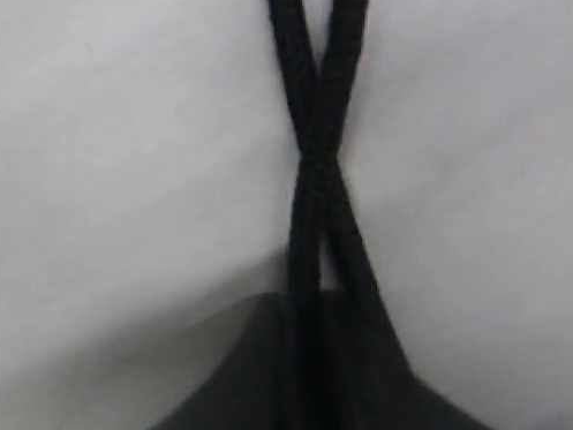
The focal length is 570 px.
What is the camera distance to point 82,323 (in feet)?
0.421

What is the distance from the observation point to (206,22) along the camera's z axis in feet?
0.362

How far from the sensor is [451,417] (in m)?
0.069

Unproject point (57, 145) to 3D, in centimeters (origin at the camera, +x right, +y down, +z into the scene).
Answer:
(-4.7, -1.4, 12.0)

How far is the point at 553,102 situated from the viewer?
0.350 ft

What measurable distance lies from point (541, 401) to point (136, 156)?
10.0 cm

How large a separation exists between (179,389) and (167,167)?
50 millimetres

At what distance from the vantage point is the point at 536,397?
121 millimetres

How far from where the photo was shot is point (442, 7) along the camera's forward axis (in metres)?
0.105

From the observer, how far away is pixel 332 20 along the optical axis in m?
0.105

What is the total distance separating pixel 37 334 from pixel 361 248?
7.5cm

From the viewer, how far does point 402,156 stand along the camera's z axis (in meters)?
0.112

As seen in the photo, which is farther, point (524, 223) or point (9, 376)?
point (9, 376)

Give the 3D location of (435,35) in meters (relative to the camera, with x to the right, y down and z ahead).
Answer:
(0.028, -0.034, 0.106)

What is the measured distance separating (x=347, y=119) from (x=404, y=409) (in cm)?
5.9

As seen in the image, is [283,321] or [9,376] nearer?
[283,321]

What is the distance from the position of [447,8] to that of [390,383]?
0.068 m

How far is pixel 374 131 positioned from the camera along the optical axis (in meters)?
0.112

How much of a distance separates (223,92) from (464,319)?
0.224ft

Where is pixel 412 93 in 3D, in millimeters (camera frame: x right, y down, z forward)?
(24, -23, 109)

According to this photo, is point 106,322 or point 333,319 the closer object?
point 333,319
